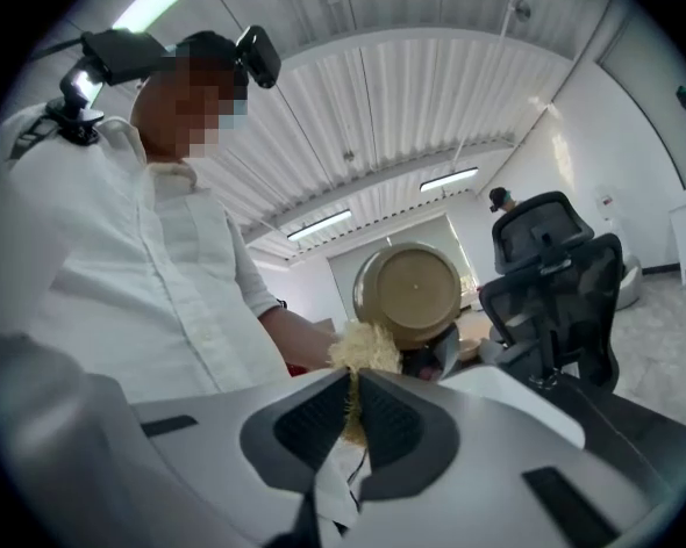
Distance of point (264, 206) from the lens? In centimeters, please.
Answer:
About 250.7 cm.
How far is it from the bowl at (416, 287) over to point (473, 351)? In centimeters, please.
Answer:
About 60.6 cm.
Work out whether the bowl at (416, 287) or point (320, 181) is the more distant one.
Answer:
Point (320, 181).
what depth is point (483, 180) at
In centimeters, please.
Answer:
About 312.5 cm.
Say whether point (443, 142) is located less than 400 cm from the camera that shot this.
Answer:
Yep.
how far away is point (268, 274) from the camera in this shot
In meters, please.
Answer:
About 4.757 m.
